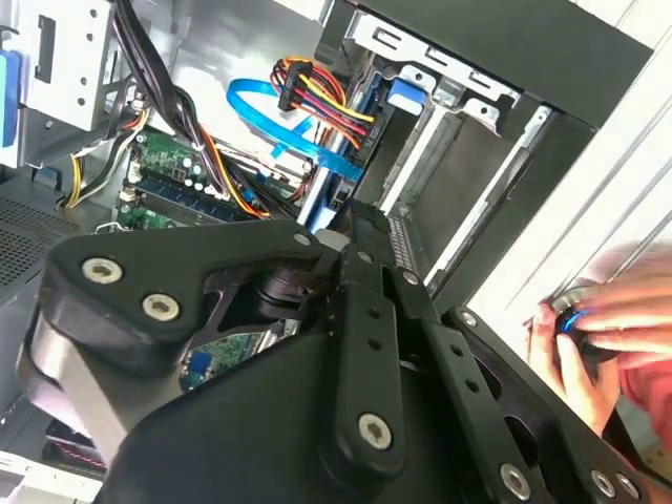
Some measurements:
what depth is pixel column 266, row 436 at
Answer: about 6.1cm
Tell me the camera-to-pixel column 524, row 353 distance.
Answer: about 46.2cm
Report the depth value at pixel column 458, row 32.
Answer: about 17.0cm
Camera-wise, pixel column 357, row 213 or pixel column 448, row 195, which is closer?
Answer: pixel column 357, row 213
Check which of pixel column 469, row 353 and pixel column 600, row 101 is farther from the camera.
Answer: pixel column 600, row 101
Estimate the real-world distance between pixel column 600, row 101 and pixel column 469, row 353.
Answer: about 15.0cm
